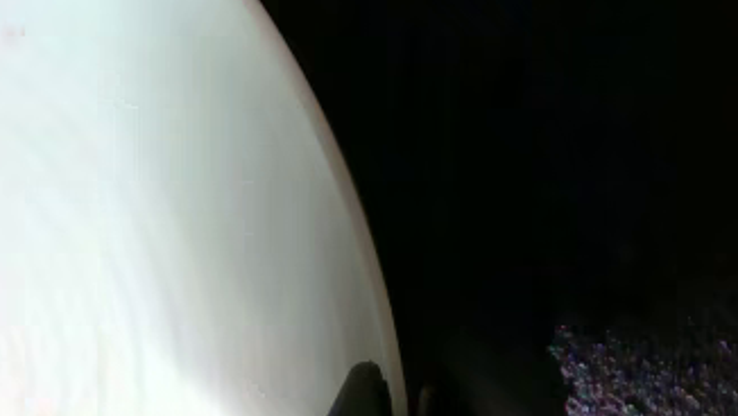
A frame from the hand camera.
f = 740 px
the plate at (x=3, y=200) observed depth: 12 centimeters
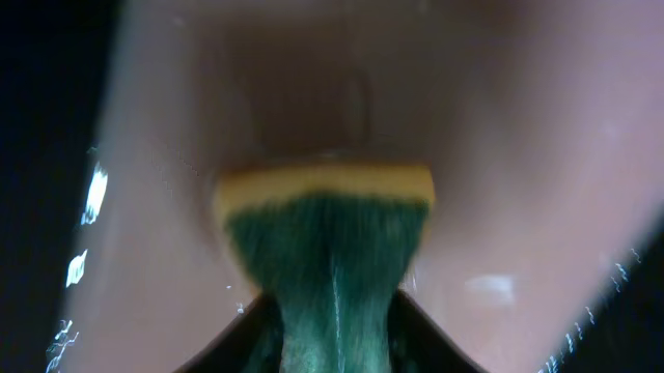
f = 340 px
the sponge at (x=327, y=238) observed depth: 9 centimeters
